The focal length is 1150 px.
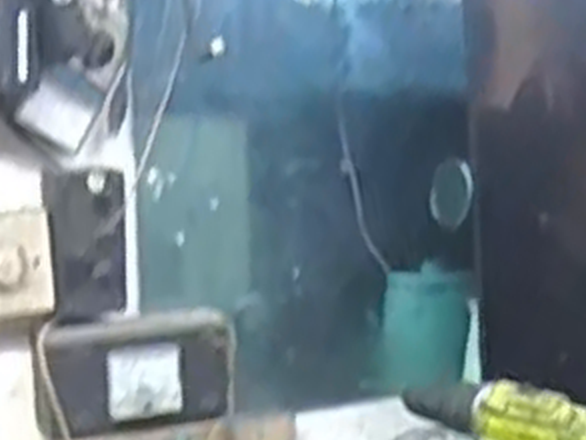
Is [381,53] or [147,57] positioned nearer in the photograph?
[147,57]

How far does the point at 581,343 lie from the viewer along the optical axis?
109.1cm

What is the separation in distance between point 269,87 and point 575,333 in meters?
0.381

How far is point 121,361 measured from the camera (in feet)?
3.344

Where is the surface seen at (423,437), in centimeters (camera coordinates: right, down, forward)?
(14.5, 24.2, 127.7)

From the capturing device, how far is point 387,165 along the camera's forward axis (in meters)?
1.248

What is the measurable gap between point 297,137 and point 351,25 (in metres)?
0.131

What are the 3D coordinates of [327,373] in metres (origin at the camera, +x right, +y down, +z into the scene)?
(0.036, 0.163, 1.216)

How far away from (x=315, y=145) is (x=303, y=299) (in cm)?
16.0

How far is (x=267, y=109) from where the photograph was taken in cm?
114.7

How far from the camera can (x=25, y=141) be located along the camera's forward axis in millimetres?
1022

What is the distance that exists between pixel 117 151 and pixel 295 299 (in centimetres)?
25.1

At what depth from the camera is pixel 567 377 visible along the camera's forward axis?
1.072 meters

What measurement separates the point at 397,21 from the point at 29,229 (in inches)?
17.66

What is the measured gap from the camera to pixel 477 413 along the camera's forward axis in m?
1.000

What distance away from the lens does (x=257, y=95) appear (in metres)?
1.139

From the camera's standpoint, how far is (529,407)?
3.174ft

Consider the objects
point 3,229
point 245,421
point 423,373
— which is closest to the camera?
point 3,229

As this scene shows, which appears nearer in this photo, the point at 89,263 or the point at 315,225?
the point at 89,263

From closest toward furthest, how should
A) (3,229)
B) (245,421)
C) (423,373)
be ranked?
(3,229) < (245,421) < (423,373)

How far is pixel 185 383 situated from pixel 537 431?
1.044 feet

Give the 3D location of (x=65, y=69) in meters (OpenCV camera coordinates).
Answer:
(-0.193, -0.128, 0.980)

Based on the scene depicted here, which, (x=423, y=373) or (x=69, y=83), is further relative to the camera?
(x=423, y=373)
